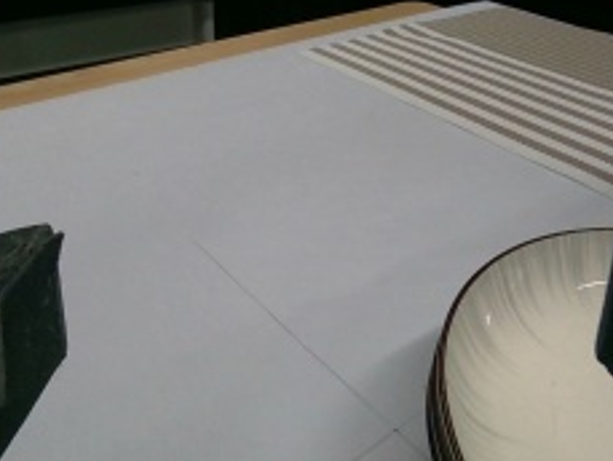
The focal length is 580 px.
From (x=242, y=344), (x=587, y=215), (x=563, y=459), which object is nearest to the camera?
(x=563, y=459)

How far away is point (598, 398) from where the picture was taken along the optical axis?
0.209m

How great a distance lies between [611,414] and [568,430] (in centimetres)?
2.0

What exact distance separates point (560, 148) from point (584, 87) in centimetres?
12.3

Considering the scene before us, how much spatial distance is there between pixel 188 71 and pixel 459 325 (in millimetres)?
354

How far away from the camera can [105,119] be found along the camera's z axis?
0.391 metres

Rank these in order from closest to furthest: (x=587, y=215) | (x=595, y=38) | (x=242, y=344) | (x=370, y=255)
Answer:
(x=242, y=344)
(x=370, y=255)
(x=587, y=215)
(x=595, y=38)

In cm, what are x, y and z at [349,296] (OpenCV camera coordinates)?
(1.9, 2.9, 26.0)

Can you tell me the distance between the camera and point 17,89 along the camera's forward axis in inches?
17.41

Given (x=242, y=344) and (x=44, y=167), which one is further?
(x=44, y=167)

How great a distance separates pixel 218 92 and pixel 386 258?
0.220 m

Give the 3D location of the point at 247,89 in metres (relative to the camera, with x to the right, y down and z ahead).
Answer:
(-0.046, -0.108, 0.441)

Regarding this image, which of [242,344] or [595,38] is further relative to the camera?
[595,38]

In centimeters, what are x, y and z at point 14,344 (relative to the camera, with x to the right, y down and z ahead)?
(-3.9, 1.5, 7.5)

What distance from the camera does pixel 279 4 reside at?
1.915 meters

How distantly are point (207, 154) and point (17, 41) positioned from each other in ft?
4.849

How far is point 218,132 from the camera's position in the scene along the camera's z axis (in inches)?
15.02

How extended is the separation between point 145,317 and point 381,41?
39.5 cm

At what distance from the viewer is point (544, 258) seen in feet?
0.719

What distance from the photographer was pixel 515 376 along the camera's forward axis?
200mm

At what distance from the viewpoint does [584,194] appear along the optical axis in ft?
1.120

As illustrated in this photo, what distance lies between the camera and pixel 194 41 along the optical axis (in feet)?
5.981

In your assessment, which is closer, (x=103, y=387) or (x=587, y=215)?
(x=103, y=387)
